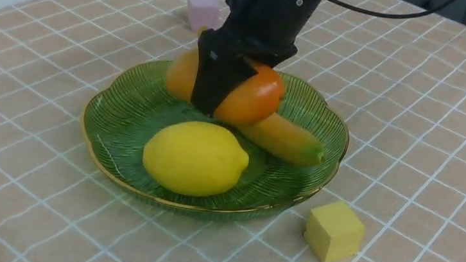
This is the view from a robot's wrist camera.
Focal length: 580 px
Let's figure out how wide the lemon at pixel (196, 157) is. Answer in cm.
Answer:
around 6.4cm
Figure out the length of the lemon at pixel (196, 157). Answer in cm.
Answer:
around 9.1cm
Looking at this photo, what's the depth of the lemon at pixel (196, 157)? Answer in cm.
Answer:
around 47.9cm
